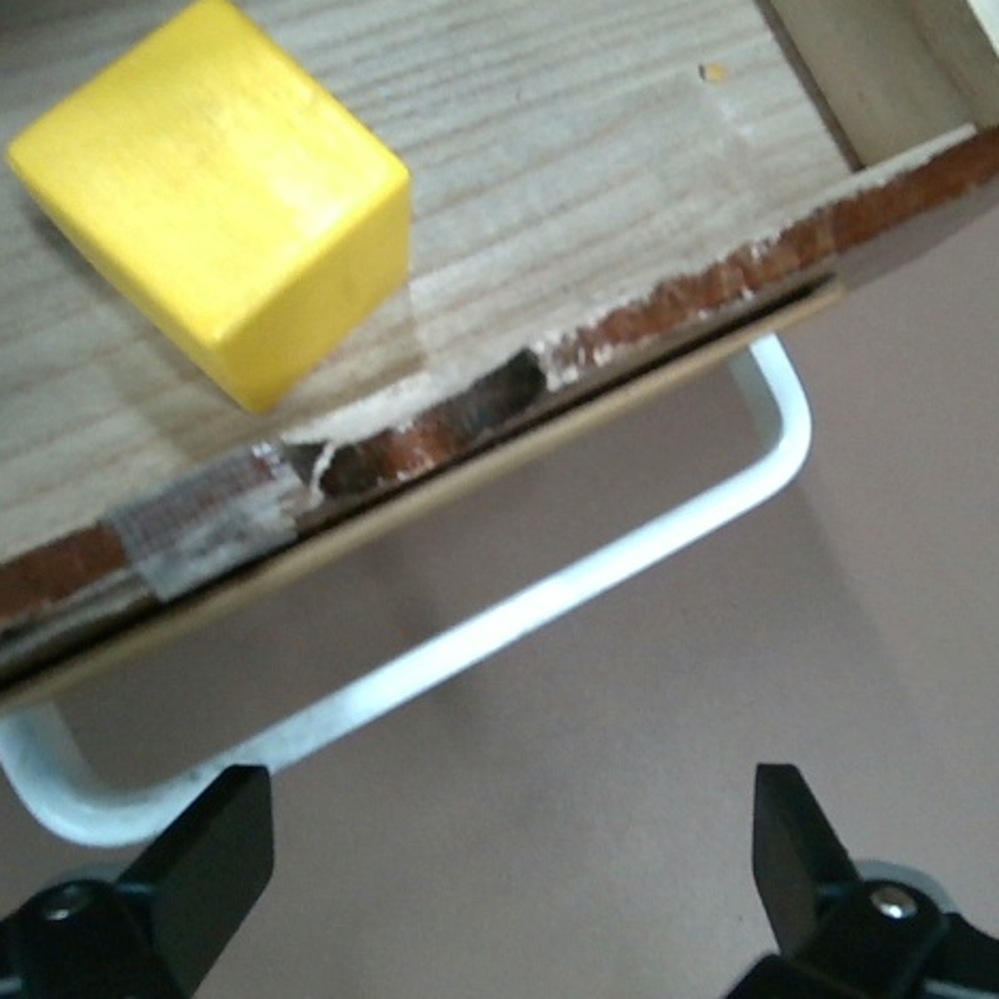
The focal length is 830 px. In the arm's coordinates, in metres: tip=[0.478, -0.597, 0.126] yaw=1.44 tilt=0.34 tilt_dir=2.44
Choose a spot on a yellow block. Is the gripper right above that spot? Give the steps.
Yellow block: pixel (203, 171)
Going straight down, the gripper lands at: (466, 744)
Offset right in the picture ≈ -0.057 m
Offset up in the picture ≈ 0.113 m
Picture right, in the arm's axes = (cos(yaw), sin(yaw)) = (cos(1.44), sin(1.44)) = (0.130, 0.991)
Picture up, in the arm's axes = (-sin(yaw), cos(yaw)) = (-0.991, 0.130)
Move = offset right × picture right + offset up × picture up = -0.057 × (0.130, 0.991) + 0.113 × (-0.991, 0.130) = (-0.119, -0.042) m
Goal = tip + move = (0.478, -0.597) + (-0.119, -0.042) = (0.359, -0.639) m
Length of the move = √((-0.119)² + (-0.042)²) = 0.126 m
Lined up (within 0.02 m)? 0.126 ≥ 0.02, so no
